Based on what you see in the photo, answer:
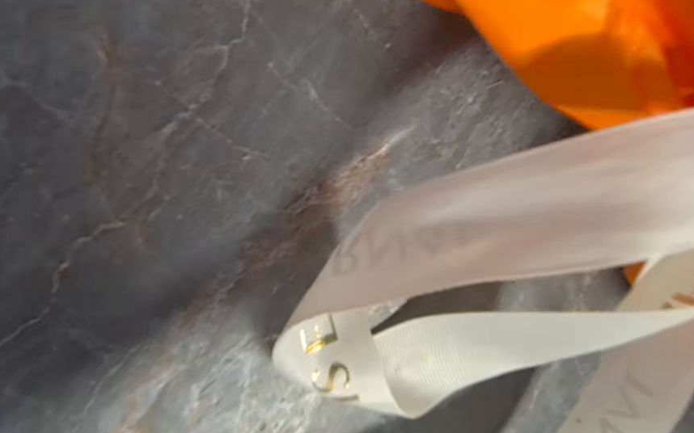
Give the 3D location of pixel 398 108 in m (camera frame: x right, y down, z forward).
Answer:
(0.014, -0.027, 0.144)

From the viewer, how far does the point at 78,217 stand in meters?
0.120

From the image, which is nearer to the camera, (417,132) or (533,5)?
(533,5)

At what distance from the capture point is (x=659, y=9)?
104 mm

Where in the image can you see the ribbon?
[599,200]

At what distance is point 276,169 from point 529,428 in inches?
4.54

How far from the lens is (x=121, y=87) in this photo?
11.9 cm

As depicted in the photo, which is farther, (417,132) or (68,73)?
(417,132)

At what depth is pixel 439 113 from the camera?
0.149m

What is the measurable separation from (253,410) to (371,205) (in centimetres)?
5.7

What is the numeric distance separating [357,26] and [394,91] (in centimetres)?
1.9

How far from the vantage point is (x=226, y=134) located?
0.421ft

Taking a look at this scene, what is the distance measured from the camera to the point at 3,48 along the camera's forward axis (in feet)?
0.360

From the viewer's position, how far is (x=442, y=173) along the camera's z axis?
152 millimetres

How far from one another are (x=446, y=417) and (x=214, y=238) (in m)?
0.086

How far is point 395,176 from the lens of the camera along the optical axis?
14.7 centimetres

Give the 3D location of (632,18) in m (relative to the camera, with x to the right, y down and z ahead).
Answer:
(0.059, -0.038, 0.107)
